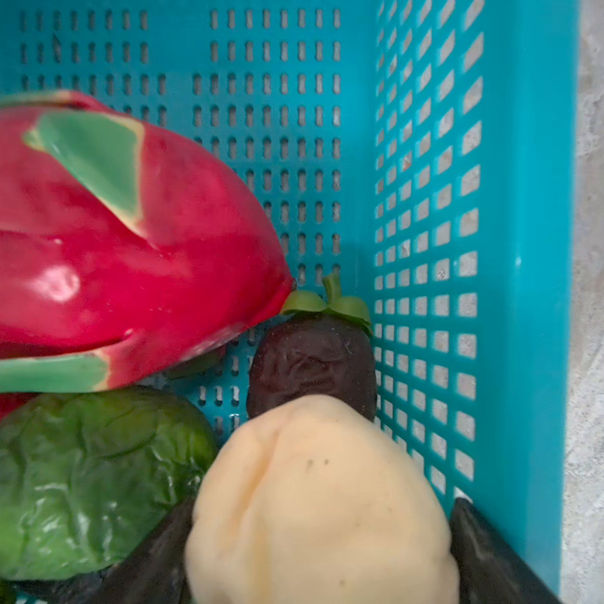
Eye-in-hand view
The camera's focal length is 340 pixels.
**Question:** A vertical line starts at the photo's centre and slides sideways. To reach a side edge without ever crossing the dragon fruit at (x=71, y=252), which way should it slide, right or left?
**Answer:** Right.

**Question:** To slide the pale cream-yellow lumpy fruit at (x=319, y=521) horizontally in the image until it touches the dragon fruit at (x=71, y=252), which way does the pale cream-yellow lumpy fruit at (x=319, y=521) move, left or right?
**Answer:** Left.

